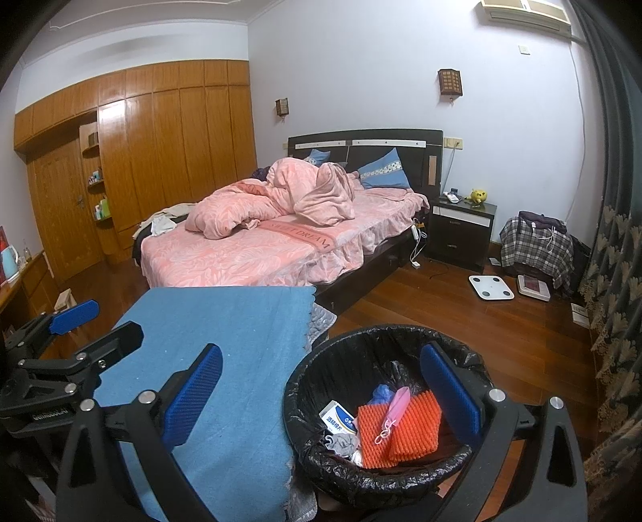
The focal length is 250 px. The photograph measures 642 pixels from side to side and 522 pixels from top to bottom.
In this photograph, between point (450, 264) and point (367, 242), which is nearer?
point (367, 242)

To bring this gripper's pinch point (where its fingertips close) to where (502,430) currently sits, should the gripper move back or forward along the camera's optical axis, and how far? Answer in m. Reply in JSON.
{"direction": "back", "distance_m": 0.077}

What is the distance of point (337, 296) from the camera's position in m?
1.255

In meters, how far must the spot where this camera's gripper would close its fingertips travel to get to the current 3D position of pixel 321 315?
0.597

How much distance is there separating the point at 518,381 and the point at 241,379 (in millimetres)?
1157

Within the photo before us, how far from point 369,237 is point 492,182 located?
125.2 cm

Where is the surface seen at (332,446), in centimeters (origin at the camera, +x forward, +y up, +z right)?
(35.8, -30.3, 2.0)

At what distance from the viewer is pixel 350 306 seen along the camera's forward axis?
140.5 cm

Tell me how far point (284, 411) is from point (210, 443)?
0.137m

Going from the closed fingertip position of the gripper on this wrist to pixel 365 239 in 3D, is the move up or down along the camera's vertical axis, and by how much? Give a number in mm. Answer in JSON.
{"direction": "up", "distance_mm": 230}

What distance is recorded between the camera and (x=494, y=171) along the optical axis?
4.914 ft

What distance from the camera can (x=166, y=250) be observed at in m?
1.170

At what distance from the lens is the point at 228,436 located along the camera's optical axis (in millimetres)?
307

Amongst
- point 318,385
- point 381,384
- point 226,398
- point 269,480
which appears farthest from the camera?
point 381,384

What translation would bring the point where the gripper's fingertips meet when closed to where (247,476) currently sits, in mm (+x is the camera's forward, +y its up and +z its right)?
(119, -248, -105)

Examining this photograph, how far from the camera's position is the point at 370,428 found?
0.388 meters

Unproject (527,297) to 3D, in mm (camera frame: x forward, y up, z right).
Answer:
(1266, -160, 1435)

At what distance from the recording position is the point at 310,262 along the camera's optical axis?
1086 mm

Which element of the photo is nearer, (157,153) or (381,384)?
(381,384)

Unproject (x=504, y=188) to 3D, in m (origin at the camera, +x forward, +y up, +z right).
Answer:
(1.490, 0.690, 1.479)

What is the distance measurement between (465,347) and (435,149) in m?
1.936

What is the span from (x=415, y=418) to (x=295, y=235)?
0.993m

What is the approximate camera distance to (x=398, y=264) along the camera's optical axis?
5.690 feet

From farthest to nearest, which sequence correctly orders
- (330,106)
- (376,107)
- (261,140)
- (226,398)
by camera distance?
(261,140), (330,106), (376,107), (226,398)

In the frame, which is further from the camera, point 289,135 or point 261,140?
point 261,140

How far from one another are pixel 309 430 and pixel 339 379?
17.0cm

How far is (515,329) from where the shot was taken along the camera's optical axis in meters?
1.061
